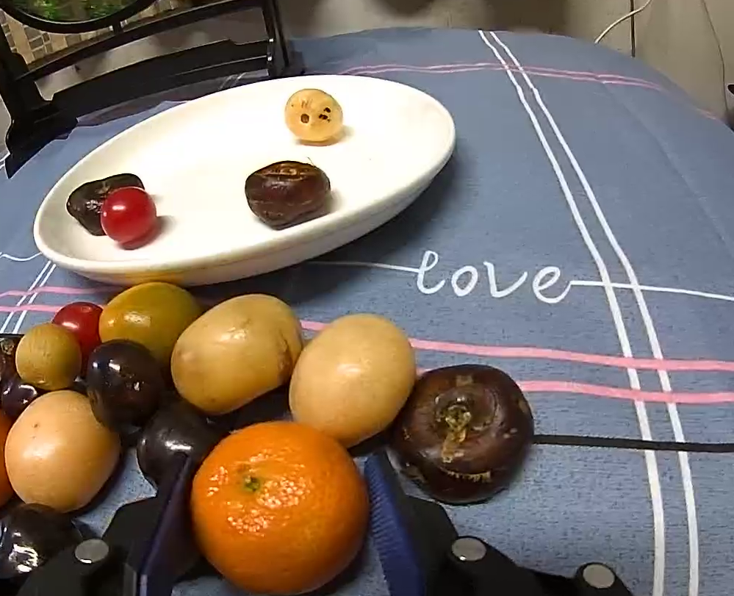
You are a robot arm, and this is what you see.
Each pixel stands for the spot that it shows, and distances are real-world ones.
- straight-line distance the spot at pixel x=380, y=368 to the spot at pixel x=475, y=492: 4 centimeters
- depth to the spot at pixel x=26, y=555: 9 centimeters
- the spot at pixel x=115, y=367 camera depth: 12 centimeters
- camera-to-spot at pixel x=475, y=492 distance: 11 centimeters
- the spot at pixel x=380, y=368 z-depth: 12 centimeters
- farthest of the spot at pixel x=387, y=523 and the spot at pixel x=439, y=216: the spot at pixel x=439, y=216
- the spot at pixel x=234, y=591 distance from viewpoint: 10 centimeters
